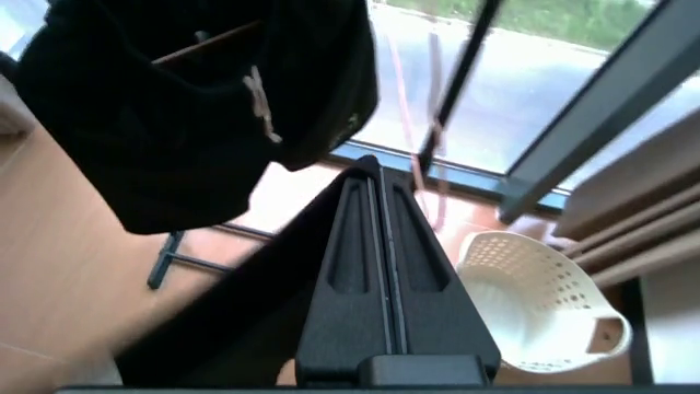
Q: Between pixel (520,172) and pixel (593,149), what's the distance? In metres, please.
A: 0.371 m.
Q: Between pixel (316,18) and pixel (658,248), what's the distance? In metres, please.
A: 1.143 m.
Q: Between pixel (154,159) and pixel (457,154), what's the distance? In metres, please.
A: 1.191 m.
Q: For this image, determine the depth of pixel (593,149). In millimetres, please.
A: 966 mm.
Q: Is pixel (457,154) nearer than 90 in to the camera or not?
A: Yep.
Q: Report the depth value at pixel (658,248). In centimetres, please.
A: 100.6 cm.
